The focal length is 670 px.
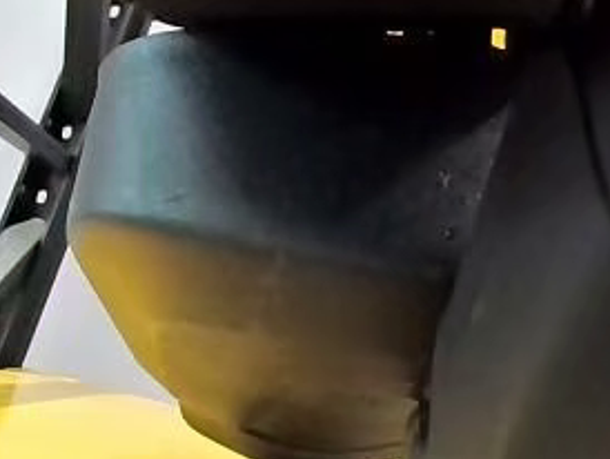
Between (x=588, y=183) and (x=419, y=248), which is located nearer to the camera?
(x=588, y=183)

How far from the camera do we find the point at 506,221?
2.51 inches

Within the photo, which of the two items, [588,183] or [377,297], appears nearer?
[588,183]

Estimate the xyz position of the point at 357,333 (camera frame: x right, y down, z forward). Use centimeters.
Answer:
(0.7, 1.3, 8.7)

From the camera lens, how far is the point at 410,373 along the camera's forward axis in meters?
0.092

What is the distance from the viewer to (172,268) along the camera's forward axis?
0.088m

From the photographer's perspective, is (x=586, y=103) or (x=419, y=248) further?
(x=419, y=248)

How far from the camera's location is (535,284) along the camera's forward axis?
0.060 meters

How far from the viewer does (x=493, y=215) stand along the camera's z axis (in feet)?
0.218

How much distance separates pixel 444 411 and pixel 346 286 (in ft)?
0.059

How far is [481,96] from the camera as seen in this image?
7.9 centimetres

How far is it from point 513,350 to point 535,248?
10 mm

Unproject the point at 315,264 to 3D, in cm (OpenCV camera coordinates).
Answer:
(0.1, 0.4, 7.9)

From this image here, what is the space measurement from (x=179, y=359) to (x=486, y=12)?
0.225ft

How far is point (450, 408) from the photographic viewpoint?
76 millimetres

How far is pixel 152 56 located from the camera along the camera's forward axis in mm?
90

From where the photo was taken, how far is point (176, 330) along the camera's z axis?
0.098 meters

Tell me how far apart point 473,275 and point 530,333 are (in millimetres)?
12

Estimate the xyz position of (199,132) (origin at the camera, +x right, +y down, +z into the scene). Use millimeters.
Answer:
(-13, -12, 84)
